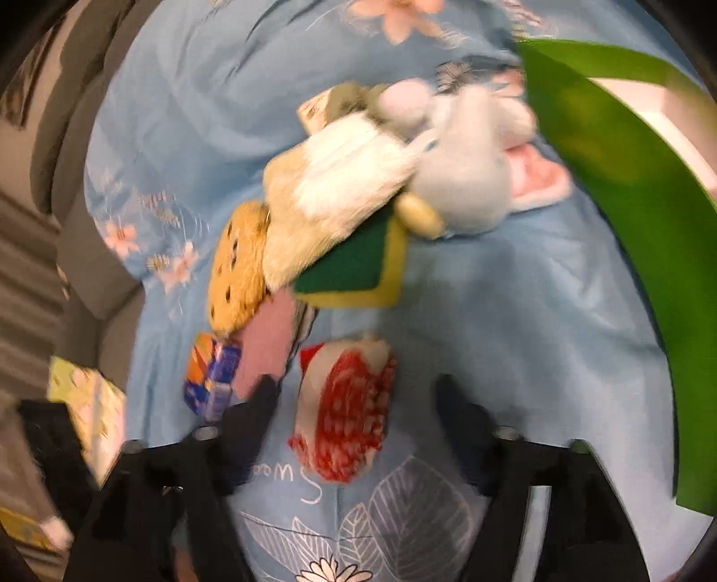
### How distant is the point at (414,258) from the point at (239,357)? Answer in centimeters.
16.1 centimeters.

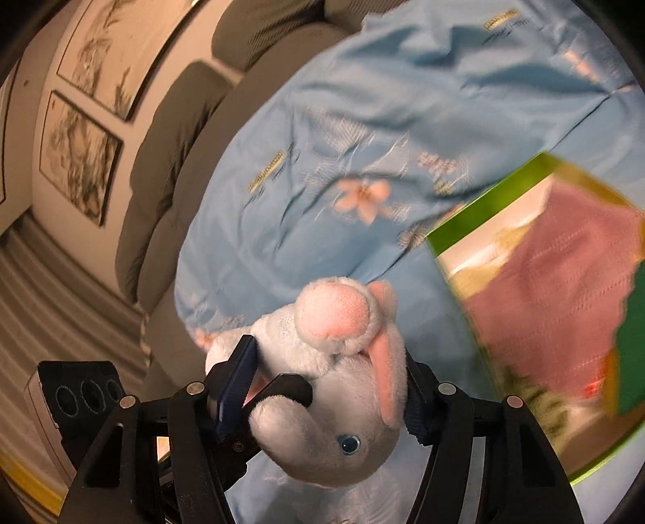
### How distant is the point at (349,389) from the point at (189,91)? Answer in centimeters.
85.6 centimeters.

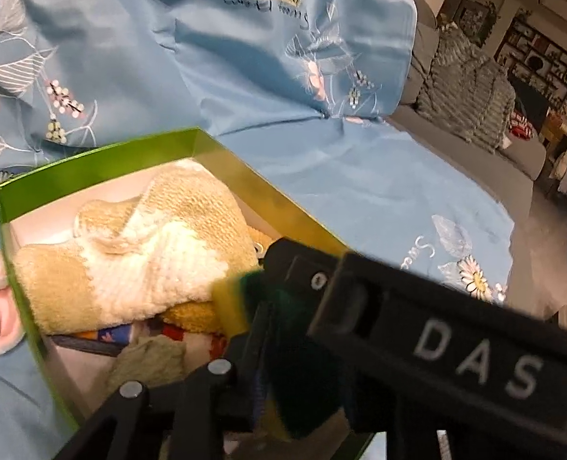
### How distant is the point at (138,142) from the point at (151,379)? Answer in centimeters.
19.2 centimeters.

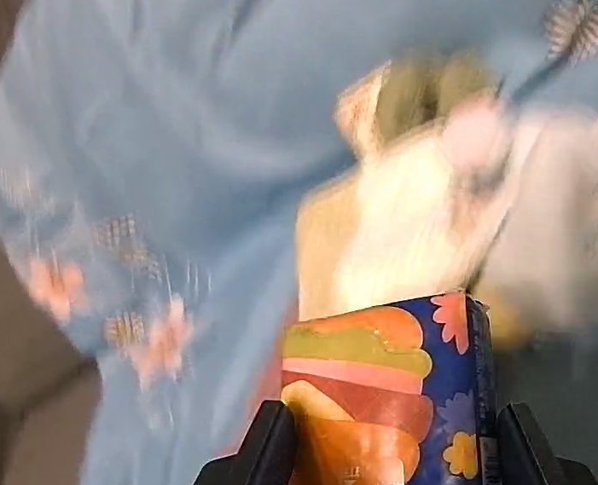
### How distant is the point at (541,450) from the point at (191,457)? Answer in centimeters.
35.4 centimeters.

